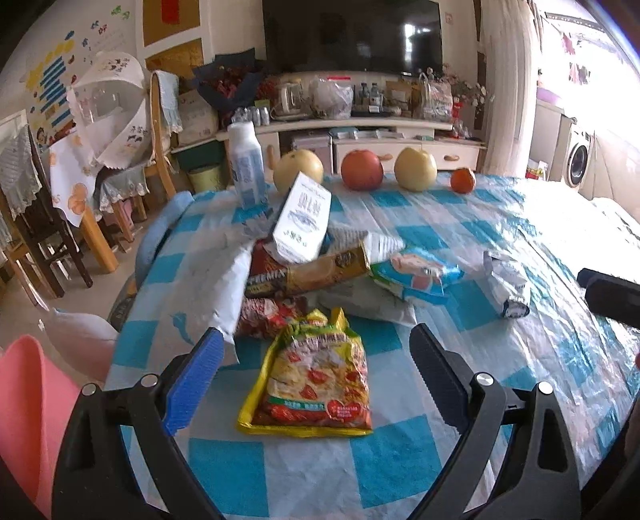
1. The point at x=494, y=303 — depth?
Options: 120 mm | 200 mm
200 mm
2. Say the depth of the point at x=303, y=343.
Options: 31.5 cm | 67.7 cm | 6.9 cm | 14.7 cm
14.7 cm
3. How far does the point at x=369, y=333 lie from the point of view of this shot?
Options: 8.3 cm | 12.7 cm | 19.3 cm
19.3 cm
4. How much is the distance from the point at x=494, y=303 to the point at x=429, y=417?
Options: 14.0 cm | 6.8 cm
14.0 cm
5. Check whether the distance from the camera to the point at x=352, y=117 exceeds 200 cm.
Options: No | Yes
No
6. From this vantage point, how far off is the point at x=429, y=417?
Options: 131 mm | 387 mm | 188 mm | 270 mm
131 mm
